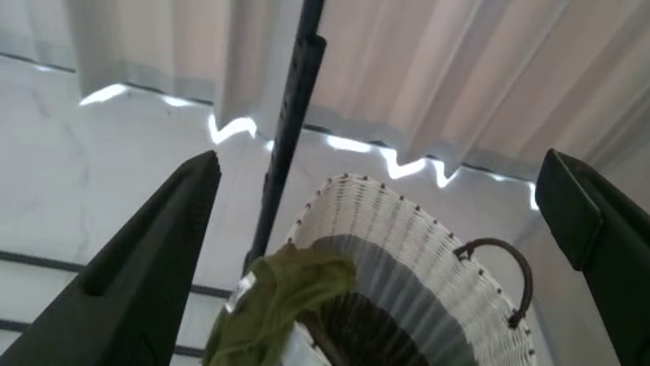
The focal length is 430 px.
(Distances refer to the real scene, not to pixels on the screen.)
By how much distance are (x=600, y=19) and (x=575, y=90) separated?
0.769 ft

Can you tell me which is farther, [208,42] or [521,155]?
[521,155]

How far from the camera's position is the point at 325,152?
57.28 inches

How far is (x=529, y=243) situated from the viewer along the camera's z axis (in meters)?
1.327

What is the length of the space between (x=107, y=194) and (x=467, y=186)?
114.2 centimetres

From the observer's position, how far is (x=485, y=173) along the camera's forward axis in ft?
5.156

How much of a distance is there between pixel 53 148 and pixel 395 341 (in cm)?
103.7

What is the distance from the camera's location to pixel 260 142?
4.632 ft

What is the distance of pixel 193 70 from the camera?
135.2cm

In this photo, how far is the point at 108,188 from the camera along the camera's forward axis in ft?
3.816

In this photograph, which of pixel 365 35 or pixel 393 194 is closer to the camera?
pixel 393 194

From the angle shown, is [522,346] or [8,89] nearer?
[522,346]

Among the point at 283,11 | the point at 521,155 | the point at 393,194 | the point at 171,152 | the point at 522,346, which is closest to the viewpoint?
the point at 522,346

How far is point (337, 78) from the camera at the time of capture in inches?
52.04

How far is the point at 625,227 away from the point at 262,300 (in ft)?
1.418

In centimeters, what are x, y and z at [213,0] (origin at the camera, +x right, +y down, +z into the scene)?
(-30.8, -50.4, 118.2)

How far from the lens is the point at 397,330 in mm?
907

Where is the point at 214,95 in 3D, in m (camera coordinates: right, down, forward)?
(-0.362, -0.288, 1.419)

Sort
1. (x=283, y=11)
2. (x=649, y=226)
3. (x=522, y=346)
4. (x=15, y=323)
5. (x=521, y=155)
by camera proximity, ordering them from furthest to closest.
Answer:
(x=521, y=155), (x=283, y=11), (x=15, y=323), (x=522, y=346), (x=649, y=226)

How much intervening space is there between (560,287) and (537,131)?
53.1 cm

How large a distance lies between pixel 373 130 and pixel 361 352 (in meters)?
0.770

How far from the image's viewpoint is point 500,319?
66.7 centimetres

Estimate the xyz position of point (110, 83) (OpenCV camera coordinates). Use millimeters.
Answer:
(-673, -312, 1364)
